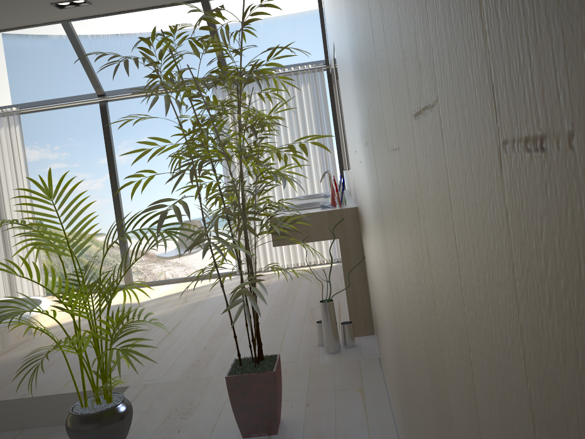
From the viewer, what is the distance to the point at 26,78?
14.5 m

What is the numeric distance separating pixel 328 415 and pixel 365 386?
0.31 metres

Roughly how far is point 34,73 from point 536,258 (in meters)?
16.4

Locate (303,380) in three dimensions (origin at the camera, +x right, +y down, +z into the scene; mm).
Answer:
(57, 796, 2801)

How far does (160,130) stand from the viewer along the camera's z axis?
628 inches

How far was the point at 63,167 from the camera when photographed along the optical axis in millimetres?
15044

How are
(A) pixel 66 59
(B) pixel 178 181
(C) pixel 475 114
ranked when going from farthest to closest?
(A) pixel 66 59 > (B) pixel 178 181 > (C) pixel 475 114

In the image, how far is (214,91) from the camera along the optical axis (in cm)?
578

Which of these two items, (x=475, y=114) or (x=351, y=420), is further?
(x=351, y=420)

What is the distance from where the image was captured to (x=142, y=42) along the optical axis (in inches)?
618

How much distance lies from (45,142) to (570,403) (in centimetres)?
1611

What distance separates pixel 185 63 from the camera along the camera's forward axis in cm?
1592

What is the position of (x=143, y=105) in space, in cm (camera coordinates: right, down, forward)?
(-427, -328, 1581)

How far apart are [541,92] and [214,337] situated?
3.68m

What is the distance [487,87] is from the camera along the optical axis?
374 millimetres

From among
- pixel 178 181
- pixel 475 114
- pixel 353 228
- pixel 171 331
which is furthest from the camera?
pixel 171 331

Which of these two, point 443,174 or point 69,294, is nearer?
point 443,174

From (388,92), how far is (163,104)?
1578 centimetres

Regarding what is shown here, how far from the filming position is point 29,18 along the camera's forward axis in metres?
5.07

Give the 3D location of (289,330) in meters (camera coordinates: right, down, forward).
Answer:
(-0.02, 0.73, 3.70)

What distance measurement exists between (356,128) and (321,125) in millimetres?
3598

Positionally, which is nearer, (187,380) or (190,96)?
(190,96)

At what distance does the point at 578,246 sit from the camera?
267 mm
